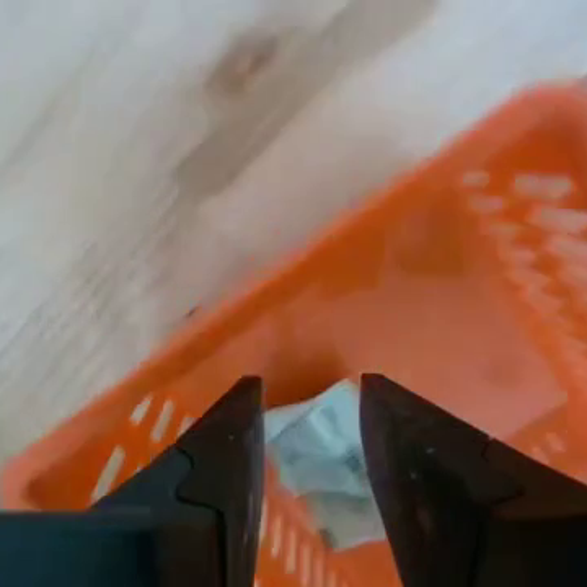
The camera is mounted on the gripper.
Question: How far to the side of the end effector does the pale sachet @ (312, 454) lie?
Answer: 0.3 cm right.

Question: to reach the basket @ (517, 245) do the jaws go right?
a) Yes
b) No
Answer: a

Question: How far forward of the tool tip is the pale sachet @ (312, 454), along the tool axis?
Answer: 1.2 cm.

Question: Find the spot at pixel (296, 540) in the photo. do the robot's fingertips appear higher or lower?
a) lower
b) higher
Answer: b

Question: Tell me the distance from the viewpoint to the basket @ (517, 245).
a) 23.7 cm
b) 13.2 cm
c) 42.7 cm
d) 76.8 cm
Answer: b

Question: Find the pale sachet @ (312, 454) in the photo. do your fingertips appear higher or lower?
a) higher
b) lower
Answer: a

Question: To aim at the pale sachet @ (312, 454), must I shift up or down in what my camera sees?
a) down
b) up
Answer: a

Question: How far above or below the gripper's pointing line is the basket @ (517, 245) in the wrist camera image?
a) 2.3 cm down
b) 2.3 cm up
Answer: b

